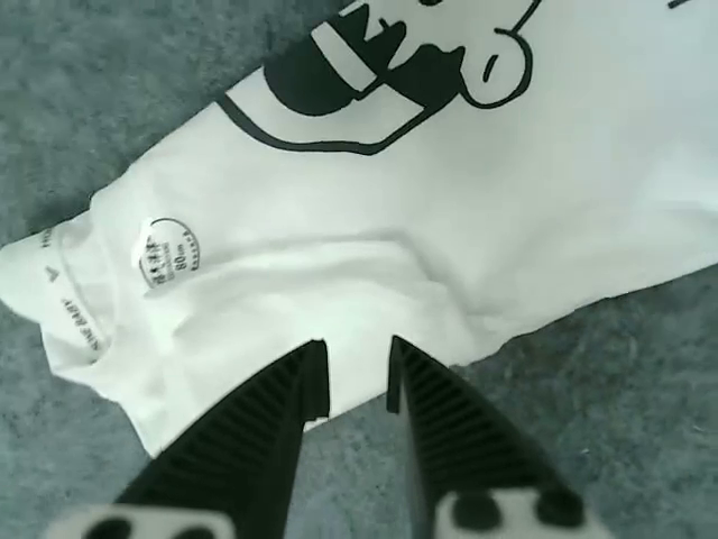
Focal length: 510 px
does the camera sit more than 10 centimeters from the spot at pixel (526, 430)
yes
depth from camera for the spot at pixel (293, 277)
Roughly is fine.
~19 centimeters
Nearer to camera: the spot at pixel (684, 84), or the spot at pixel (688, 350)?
the spot at pixel (684, 84)
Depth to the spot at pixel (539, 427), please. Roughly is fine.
~22 centimeters
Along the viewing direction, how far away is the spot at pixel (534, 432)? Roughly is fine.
~22 centimeters
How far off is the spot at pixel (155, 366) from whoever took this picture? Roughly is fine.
~20 centimeters
